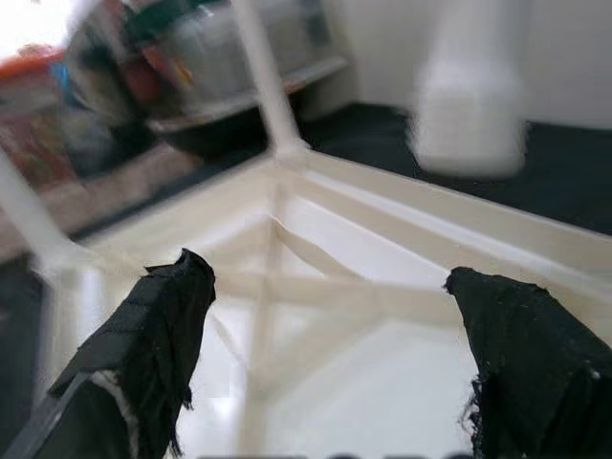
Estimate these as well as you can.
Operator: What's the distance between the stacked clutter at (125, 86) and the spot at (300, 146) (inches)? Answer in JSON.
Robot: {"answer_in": 25.7}
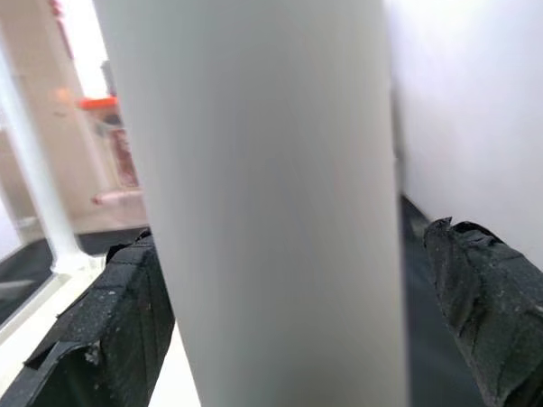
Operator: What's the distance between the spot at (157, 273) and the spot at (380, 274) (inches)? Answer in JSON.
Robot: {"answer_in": 1.8}
